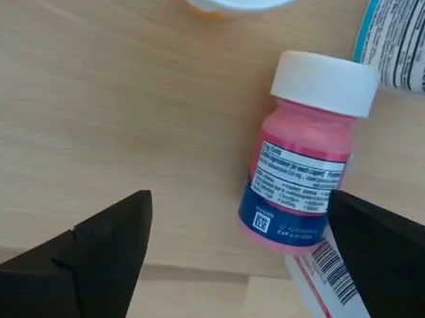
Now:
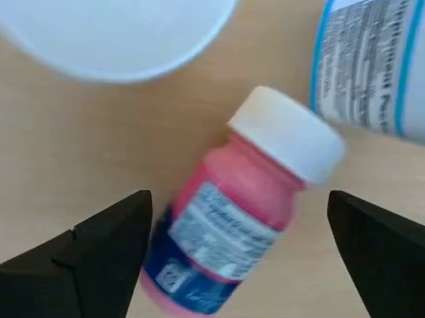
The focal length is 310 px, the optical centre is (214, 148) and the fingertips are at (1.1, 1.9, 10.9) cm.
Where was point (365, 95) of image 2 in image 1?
[410, 60]
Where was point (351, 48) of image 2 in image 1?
[402, 19]
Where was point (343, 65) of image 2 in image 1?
[392, 33]
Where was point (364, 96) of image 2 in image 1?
[409, 60]
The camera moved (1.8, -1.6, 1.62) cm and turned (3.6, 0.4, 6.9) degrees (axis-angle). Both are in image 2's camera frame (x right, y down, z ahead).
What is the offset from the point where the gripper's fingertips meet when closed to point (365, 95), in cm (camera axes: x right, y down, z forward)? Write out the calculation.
Same point in image 1: (410, 60)
Lens distortion: small
With the camera's turn undone = (410, 60) rotated by (-3.6, -0.4, -6.9) degrees = (393, 59)
Disparity in y = 59 - 95 = -36 px
Pixels from centre = 59 - 148 = -89 px
Depth = (focal length * move down - pixels from centre * move ahead) / disparity = (310 * (-1.6) - (-89) * 1.62) / (-36) = (-496 - (-144.18)) / (-36) = -351.82 / (-36) = 9.8 cm
Right of the camera = (x - centre x) * depth / focal length = (365 - 214) * 9.8 / 310 = 4.8 cm
Down from the camera = (y - centre y) * depth / focal length = (95 - 148) * 9.8 / 310 = -1.7 cm
Offset = (right, down, depth) - fingertips = (4.8, -1.7, 9.8) - (1.1, 1.9, 10.9) = (3.7, -3.6, -1.1) cm
Is that point where the fingertips would close? no
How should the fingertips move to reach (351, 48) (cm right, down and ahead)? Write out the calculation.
Same point in image 1: (402, 19)
Lens distortion: small
With the camera's turn undone = (402, 19) rotated by (-3.6, -0.4, -6.9) degrees = (379, 21)
Disparity in x = 379 - 351 = 28 px
Pixels from centre = 379 - 214 = 165 px
Depth = (focal length * move right - pixels from centre * move ahead) / disparity = (310 * 1.8 - 165 * 1.62) / 28 = (558 - 267.3) / 28 = 290.7 / 28 = 10.4 cm
Right of the camera = (x - centre x) * depth / focal length = (351 - 214) * 10.4 / 310 = 4.6 cm
Down from the camera = (y - centre y) * depth / focal length = (48 - 148) * 10.4 / 310 = -3.4 cm
Offset = (right, down, depth) - fingertips = (4.6, -3.4, 10.4) - (1.1, 1.9, 10.9) = (3.5, -5.3, -0.5) cm
Is that point where the fingertips would close? no
